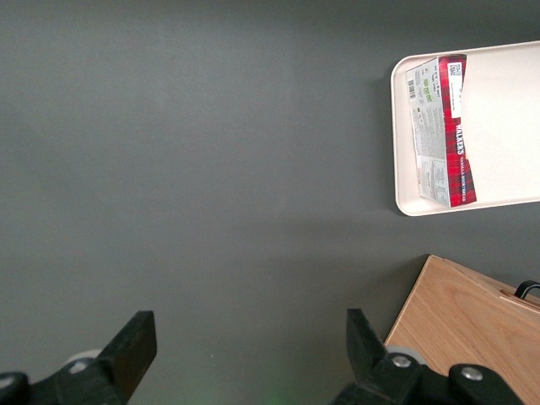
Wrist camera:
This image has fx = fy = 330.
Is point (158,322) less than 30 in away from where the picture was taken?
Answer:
Yes.
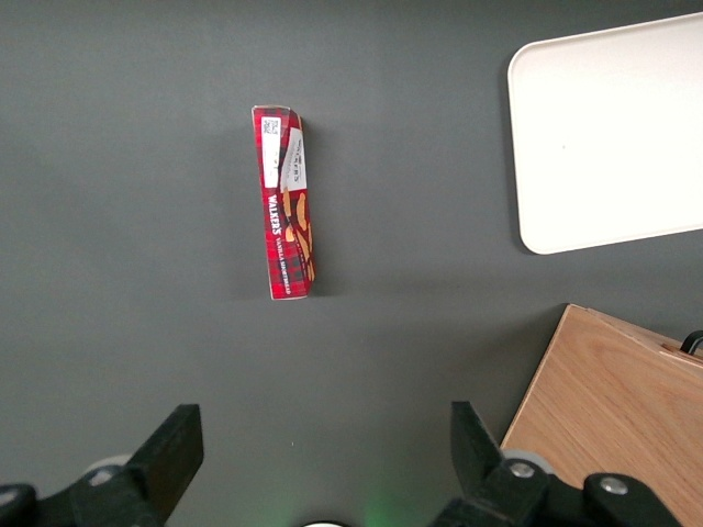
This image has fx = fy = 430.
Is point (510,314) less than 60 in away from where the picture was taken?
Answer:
Yes.
